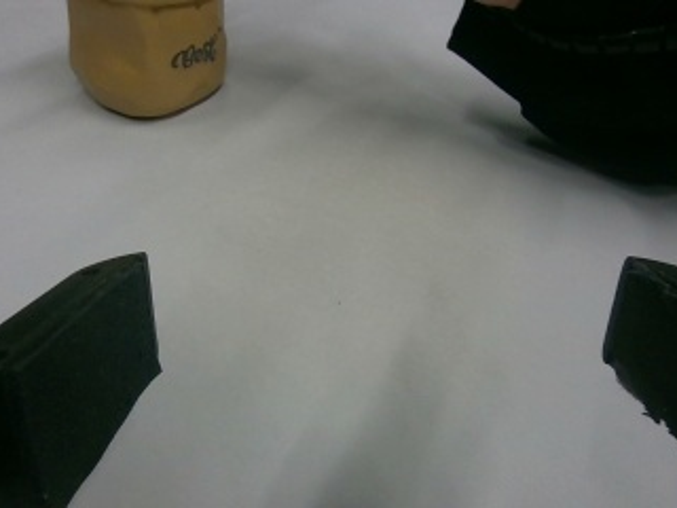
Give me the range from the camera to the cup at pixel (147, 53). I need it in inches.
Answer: 8.8
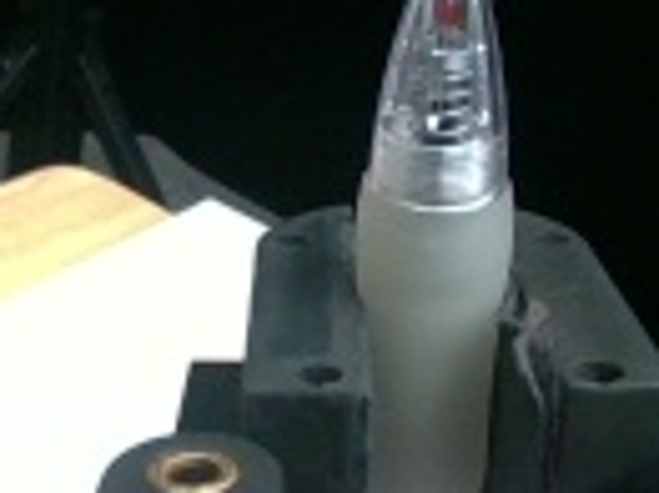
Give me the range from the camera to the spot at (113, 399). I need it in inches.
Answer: 17.1
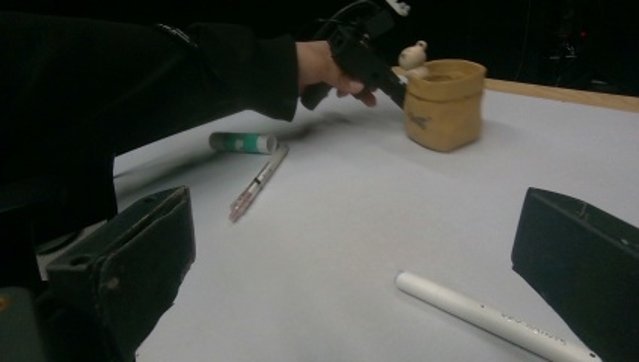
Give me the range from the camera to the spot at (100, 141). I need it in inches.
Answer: 12.4
